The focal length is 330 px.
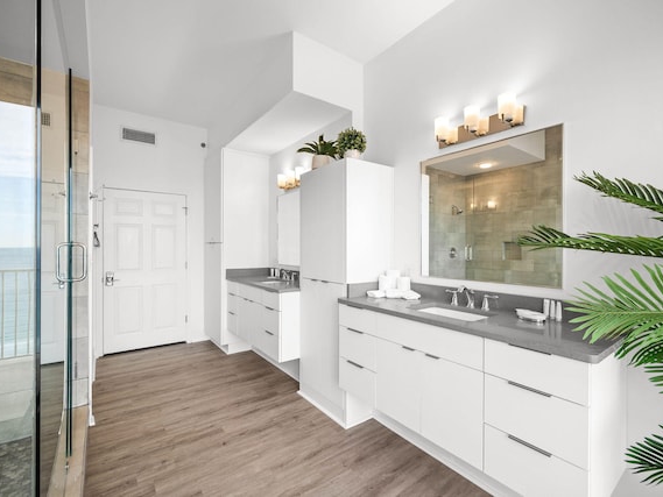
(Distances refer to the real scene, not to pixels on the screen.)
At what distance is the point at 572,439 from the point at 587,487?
6.8 inches

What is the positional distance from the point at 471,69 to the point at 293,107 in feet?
4.95

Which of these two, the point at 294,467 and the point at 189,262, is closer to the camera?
the point at 294,467

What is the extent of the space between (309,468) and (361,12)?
123 inches

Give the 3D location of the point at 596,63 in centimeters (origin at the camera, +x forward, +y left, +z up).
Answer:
(166, -135, 94)

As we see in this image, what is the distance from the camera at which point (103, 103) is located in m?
4.15

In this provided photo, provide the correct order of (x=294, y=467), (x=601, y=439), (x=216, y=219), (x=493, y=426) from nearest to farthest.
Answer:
(x=601, y=439), (x=493, y=426), (x=294, y=467), (x=216, y=219)

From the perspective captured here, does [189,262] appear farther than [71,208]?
Yes

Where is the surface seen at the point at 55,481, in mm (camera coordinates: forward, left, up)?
(1476, 1193, -1008)

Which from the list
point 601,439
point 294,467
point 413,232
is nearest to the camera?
point 601,439

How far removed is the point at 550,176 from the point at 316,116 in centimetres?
210

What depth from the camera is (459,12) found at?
229 cm

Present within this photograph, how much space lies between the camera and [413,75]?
8.57ft

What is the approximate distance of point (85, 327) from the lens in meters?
2.63

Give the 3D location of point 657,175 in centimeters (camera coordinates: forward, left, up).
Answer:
(147, -148, 33)

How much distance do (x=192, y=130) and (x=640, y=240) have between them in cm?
513

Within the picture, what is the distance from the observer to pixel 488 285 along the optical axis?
2141mm

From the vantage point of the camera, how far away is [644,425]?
1.48 m

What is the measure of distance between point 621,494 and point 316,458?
1.60m

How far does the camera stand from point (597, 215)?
164cm

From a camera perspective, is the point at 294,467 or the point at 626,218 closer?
the point at 626,218

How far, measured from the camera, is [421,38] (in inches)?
101

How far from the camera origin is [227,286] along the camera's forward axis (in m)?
4.26
